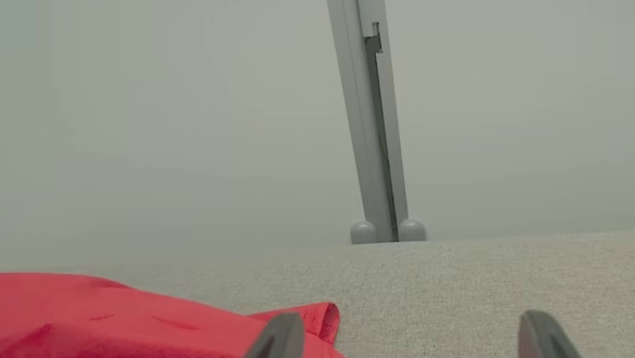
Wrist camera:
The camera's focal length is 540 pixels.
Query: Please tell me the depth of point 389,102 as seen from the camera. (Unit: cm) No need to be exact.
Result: 72 cm
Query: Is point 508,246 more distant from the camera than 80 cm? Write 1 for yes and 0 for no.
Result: 0
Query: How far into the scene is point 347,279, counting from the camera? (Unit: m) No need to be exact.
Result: 0.39 m
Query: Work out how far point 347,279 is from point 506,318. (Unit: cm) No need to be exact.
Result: 13 cm
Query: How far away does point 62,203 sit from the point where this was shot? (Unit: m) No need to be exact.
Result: 0.90 m
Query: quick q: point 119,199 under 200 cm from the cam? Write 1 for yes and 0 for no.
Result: 1
